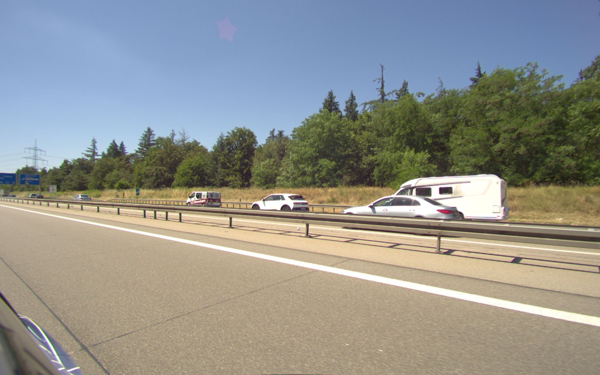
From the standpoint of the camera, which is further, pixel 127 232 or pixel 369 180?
pixel 369 180

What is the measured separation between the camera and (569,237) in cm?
556

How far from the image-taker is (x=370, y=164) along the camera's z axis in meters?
43.1

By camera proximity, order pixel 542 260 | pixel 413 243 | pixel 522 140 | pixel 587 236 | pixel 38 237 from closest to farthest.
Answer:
pixel 587 236
pixel 542 260
pixel 413 243
pixel 38 237
pixel 522 140

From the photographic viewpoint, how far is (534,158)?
2977cm

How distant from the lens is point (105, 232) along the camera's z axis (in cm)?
1169

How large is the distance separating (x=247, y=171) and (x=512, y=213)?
68140 mm

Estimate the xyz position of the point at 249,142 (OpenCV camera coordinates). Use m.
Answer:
(-11.36, -10.68, 77.83)

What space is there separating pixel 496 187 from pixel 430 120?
82.8 ft

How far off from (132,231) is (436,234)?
10.7 metres

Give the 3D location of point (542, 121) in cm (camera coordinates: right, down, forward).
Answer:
(2135, -542, 2693)

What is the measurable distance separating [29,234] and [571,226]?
16.0 m

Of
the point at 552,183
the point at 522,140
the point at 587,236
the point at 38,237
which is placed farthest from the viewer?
the point at 522,140

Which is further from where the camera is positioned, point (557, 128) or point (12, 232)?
point (557, 128)

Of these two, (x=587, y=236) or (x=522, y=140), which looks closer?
(x=587, y=236)

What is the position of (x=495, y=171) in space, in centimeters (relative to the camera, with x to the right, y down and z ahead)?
(2102, -154, 3275)

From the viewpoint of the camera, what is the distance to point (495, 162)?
32567 millimetres

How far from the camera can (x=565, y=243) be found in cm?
554

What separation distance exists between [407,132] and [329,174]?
11.2 m

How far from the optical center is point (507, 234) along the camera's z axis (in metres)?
6.13

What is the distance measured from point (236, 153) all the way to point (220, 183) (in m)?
8.22

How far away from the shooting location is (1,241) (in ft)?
32.4

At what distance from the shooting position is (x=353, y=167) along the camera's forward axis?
157ft
